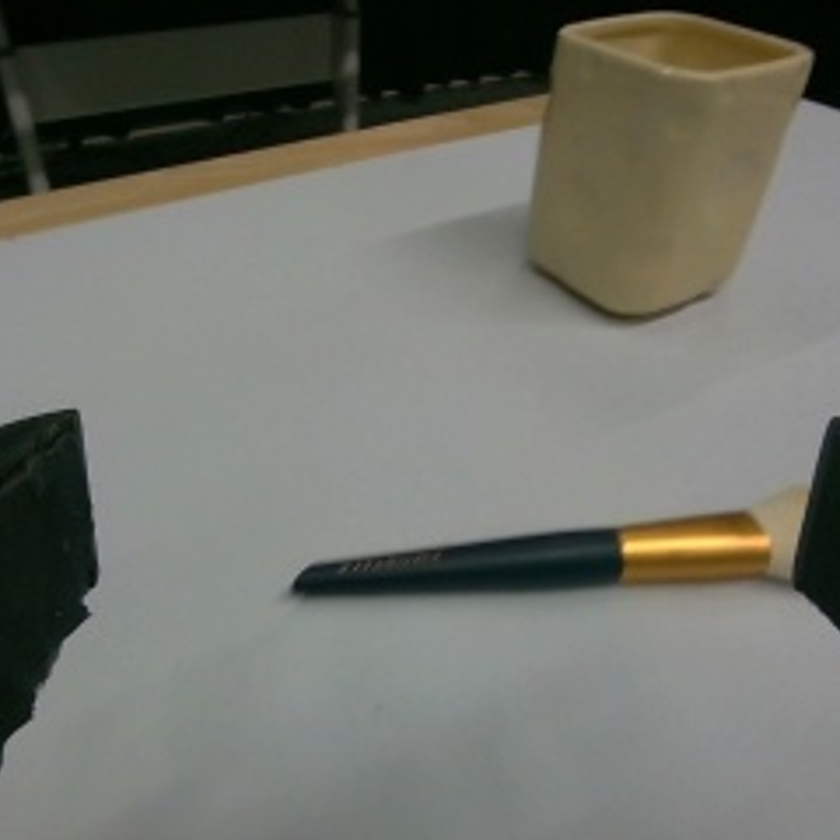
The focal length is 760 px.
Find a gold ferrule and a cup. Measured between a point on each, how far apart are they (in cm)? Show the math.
Gold ferrule: at (712, 547), depth ≈ 23.1 cm
Cup: at (677, 85), depth ≈ 28.1 cm
Gap in the image plane ≈ 16.4 cm
Depth gap = 28.1 - 23.1 = 5.0 cm
Distance = √(gap in the image plane² + depth gap²) = √(16.4² + 5.0²) = 17.1 cm
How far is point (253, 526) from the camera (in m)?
0.252
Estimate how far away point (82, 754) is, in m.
0.191
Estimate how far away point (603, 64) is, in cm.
30.1
